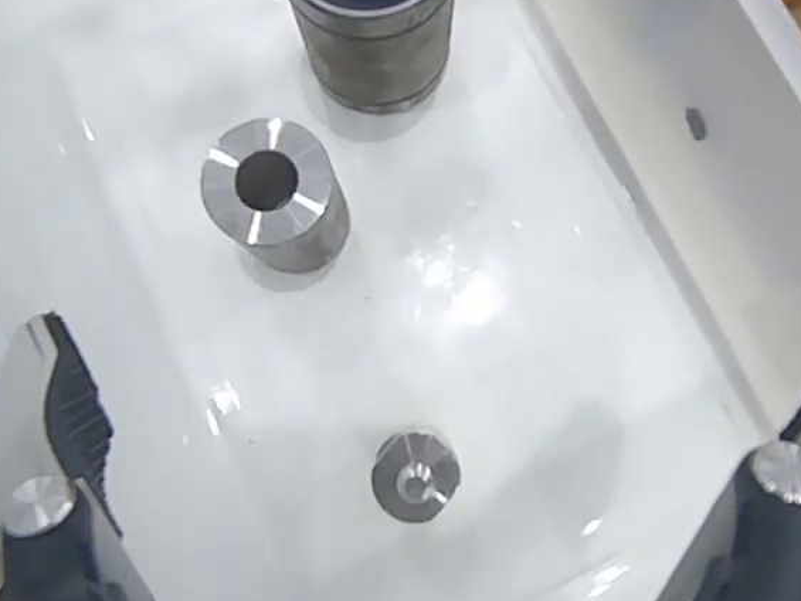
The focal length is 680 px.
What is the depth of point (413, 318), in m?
0.239
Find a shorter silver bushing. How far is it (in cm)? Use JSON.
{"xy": [274, 197], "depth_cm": 19.4}
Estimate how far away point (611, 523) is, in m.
0.229
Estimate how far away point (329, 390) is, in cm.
23.5
